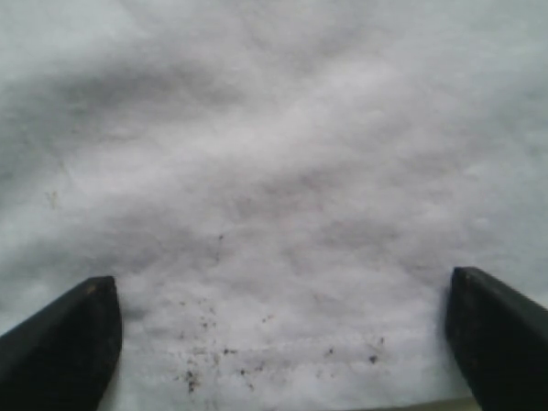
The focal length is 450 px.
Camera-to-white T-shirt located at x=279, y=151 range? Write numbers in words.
Five inches.
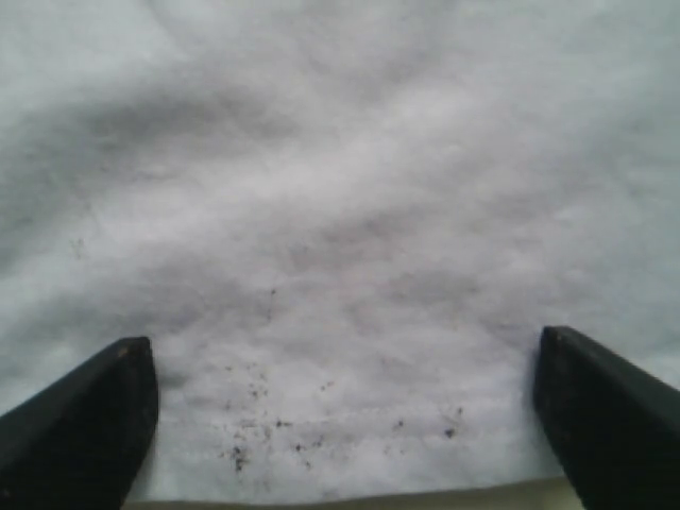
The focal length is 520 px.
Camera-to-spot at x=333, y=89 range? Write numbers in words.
Five inches.
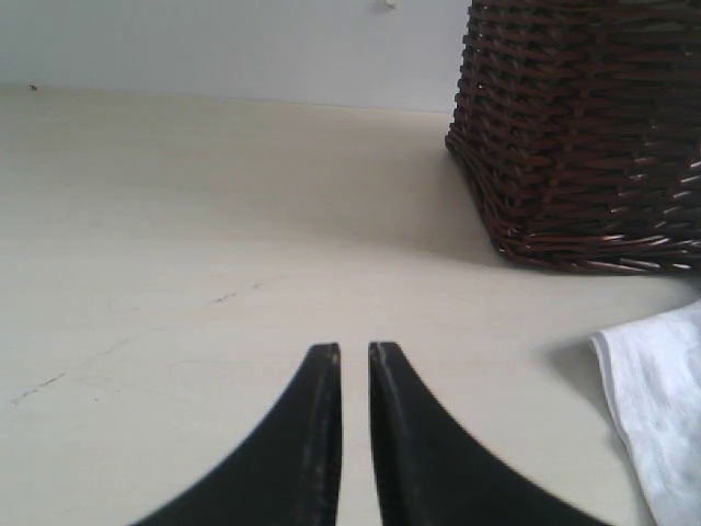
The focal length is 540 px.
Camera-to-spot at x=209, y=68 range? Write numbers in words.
Twenty-six inches.
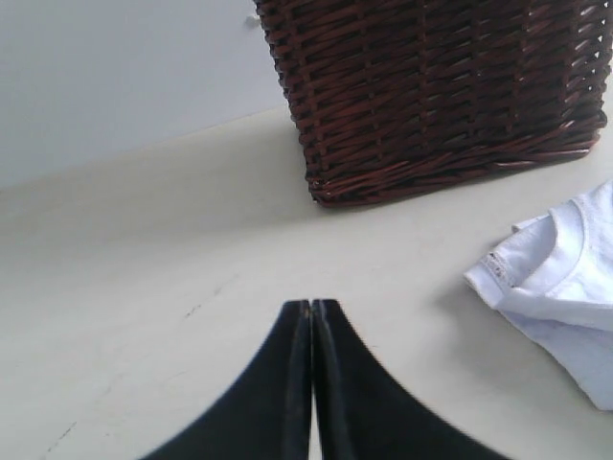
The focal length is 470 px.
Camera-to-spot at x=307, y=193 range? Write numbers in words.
Nineteen inches.
